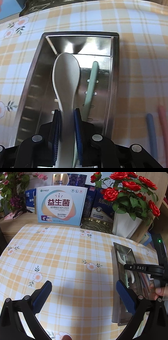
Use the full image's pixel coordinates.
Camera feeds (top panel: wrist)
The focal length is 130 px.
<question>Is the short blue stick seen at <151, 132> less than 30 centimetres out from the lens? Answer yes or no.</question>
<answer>Yes</answer>
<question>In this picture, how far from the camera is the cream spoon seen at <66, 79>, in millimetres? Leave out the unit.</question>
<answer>146</answer>
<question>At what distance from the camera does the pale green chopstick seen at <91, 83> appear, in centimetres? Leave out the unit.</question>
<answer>15.7</answer>
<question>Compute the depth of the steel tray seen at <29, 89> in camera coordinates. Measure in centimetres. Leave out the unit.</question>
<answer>12.7</answer>
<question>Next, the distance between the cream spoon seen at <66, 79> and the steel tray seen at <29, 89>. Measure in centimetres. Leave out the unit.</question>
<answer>4.4</answer>
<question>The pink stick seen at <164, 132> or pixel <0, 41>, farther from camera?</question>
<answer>pixel <0, 41></answer>
